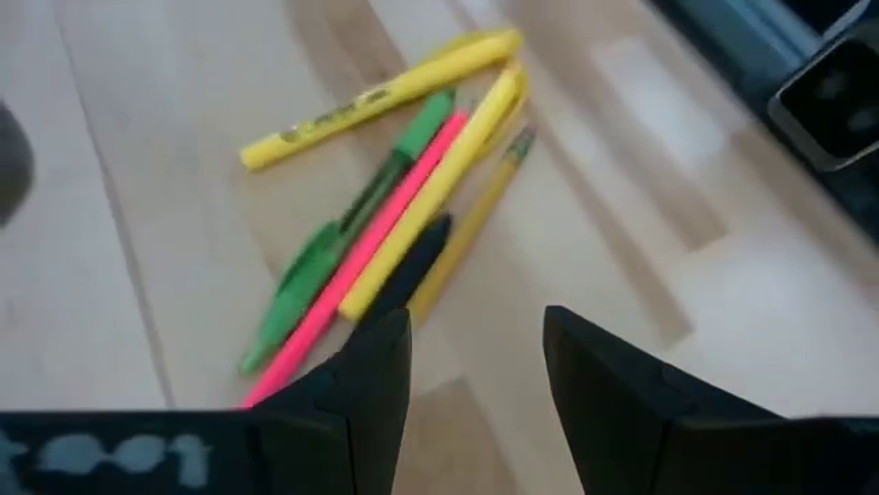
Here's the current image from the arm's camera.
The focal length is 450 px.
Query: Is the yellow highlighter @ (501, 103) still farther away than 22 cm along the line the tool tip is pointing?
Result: no
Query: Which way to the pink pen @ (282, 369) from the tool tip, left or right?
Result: left
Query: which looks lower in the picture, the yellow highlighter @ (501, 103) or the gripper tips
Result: the gripper tips
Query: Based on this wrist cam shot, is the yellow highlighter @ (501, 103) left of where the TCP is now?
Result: no
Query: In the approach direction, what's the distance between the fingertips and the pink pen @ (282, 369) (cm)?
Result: 2.4 cm
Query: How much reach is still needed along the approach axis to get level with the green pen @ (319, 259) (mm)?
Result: 51 mm
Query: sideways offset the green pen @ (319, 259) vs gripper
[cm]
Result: left by 5.4 cm
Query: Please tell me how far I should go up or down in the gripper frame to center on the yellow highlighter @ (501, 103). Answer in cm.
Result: up by 5.0 cm
